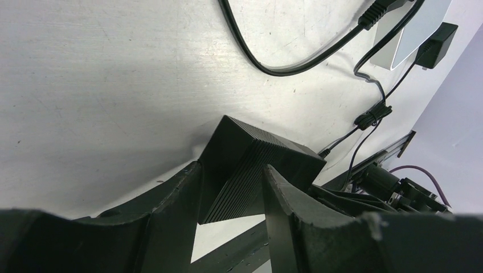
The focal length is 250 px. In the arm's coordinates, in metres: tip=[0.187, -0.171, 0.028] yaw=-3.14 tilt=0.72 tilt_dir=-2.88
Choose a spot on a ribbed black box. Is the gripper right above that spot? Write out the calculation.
Ribbed black box: pixel (244, 148)
Where the gripper would land: (225, 162)
Error right in the image ≈ 0.011 m
Error up in the image ≈ 0.008 m
Image right, in the arm's axes = (cos(yaw), sin(yaw)) = (cos(-3.14), sin(-3.14)) = (-1.000, -0.002)
Image up, in the arm's axes = (-sin(yaw), cos(yaw)) = (0.002, -1.000)
Move = error right * image right + error up * image up = 0.011 * (-1.000, -0.002) + 0.008 * (0.002, -1.000) = (-0.011, -0.008) m
New position = tip + move = (0.187, -0.171) + (-0.011, -0.008) = (0.176, -0.179) m
Length of the move = sqrt((-0.011)^2 + (-0.008)^2) = 0.014 m
Lined up (within 0.02 m)? 0.014 < 0.02, so yes
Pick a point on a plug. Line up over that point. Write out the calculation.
Plug: pixel (433, 48)
Where the gripper would land: (225, 162)
Error right in the image ≈ 0.344 m
Error up in the image ≈ -0.012 m (measured parallel to the ground, though from here the point appears above the landing spot)
Image right, in the arm's axes = (cos(yaw), sin(yaw)) = (cos(-3.14), sin(-3.14)) = (-1.000, -0.002)
Image up, in the arm's axes = (-sin(yaw), cos(yaw)) = (0.002, -1.000)
Move = error right * image right + error up * image up = 0.344 * (-1.000, -0.002) + (-0.012) * (0.002, -1.000) = (-0.344, 0.011) m
New position = tip + move = (0.187, -0.171) + (-0.344, 0.011) = (-0.157, -0.160) m
Length of the move = sqrt((-0.344)^2 + 0.011^2) = 0.344 m
Already lined up (within 0.02 m)? 0.344 >= 0.02, so no
